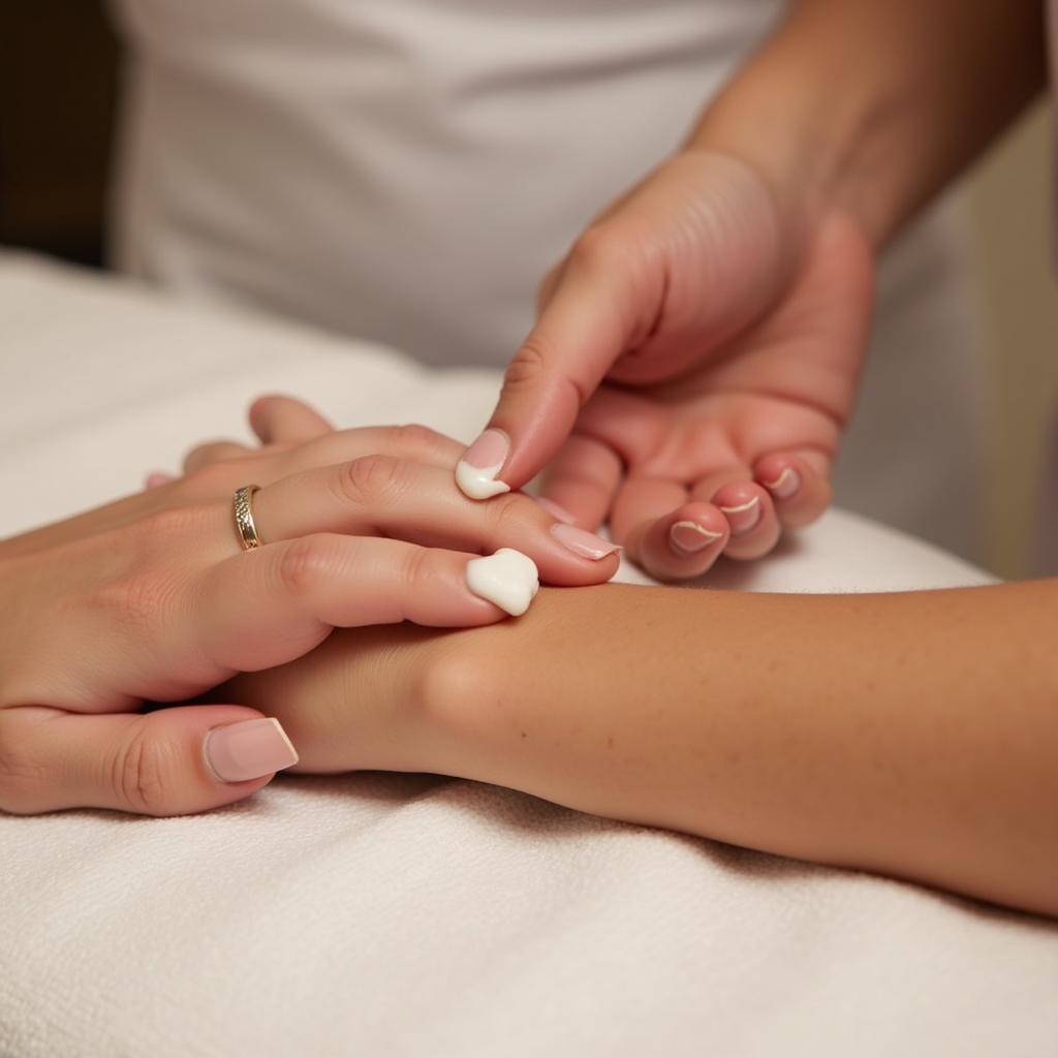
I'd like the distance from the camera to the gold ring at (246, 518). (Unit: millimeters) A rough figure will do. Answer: 333 mm
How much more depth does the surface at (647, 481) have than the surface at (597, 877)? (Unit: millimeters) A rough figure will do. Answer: 97 mm
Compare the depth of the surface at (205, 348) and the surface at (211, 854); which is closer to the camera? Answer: the surface at (211, 854)
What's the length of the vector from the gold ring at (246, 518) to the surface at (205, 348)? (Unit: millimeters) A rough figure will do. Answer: 157 mm
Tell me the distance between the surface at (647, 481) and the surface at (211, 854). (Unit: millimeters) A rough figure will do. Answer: 132 mm
